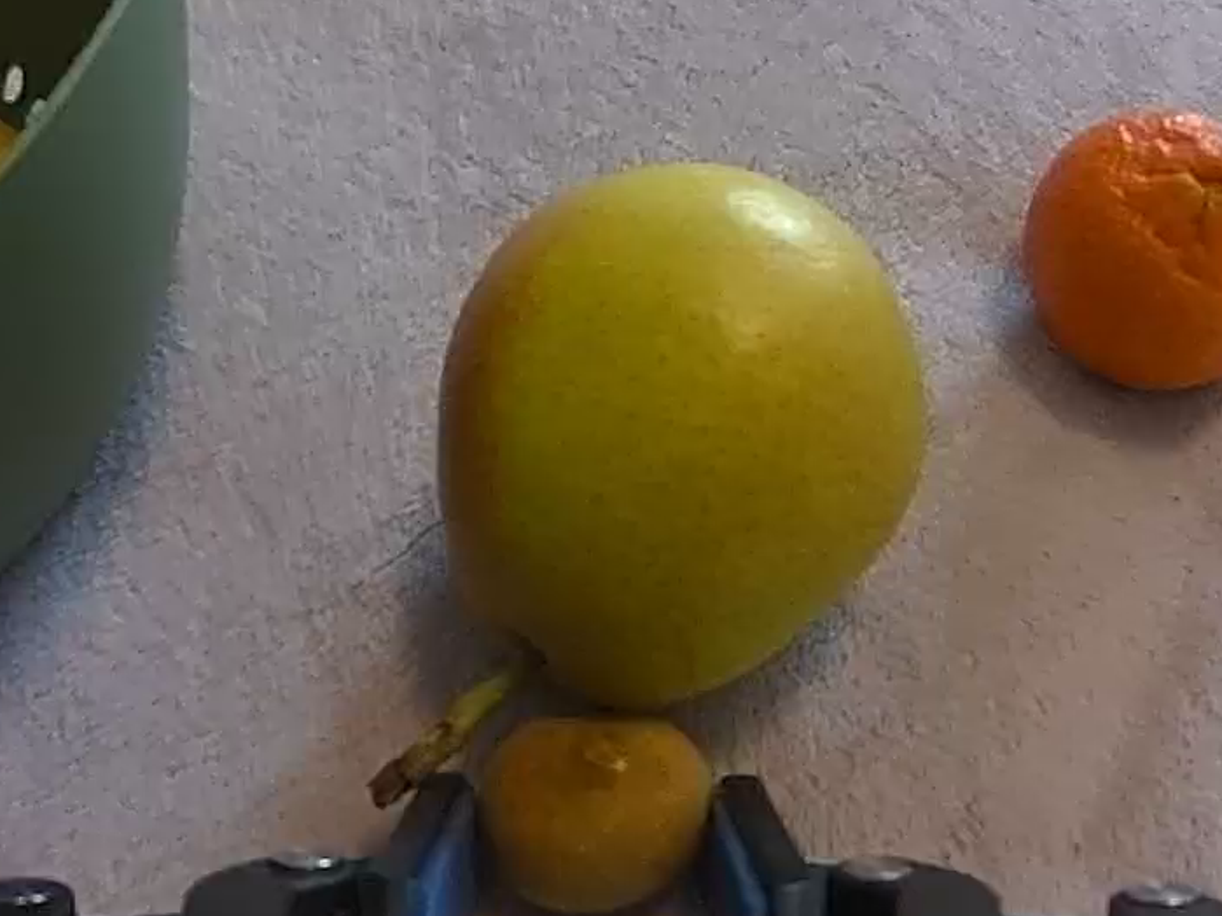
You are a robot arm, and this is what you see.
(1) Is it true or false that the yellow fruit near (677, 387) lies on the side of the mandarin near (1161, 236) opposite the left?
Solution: false
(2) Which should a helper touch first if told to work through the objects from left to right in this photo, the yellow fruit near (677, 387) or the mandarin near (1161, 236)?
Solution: the yellow fruit
